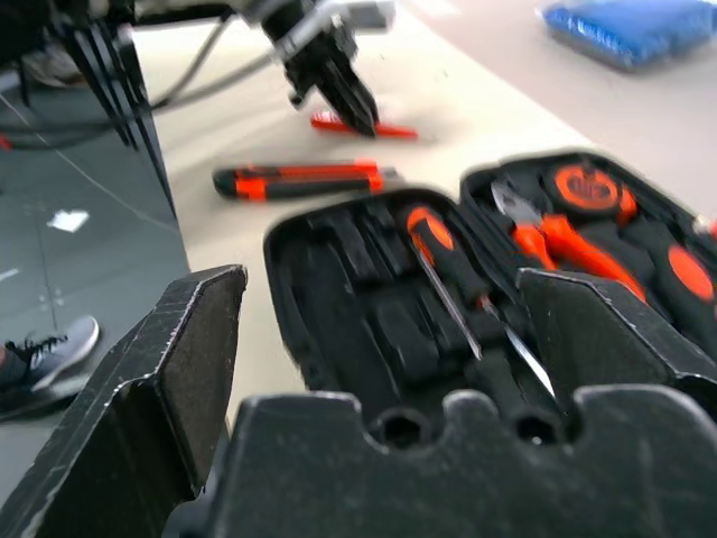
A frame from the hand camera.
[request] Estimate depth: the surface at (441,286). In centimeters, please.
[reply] approximately 27.2 cm
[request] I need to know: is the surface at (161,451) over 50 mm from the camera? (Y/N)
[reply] Y
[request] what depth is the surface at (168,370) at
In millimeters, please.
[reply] approximately 60 mm
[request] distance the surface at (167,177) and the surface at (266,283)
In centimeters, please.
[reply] approximately 15.9 cm
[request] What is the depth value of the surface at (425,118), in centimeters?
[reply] approximately 44.2 cm
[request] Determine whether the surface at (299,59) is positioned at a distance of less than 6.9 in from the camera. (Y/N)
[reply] N
